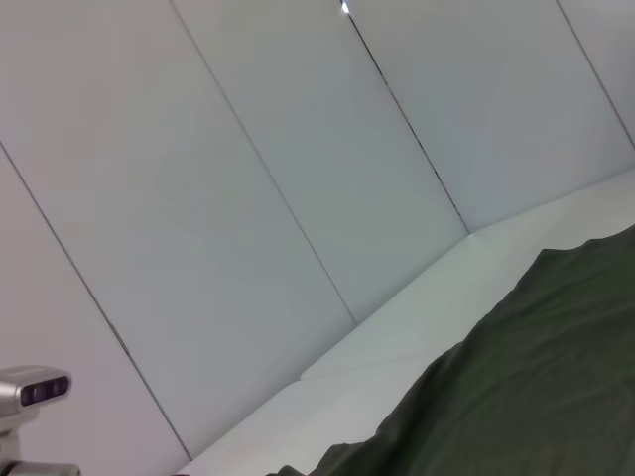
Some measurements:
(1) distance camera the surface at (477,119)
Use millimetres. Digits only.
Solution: 1204
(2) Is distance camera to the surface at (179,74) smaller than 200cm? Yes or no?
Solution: Yes
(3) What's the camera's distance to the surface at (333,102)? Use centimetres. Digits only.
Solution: 123.6
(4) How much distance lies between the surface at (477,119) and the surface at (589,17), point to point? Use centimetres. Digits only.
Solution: 27.7
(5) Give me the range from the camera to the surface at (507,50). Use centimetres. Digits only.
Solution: 110.6
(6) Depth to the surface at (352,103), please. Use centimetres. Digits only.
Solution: 125.9
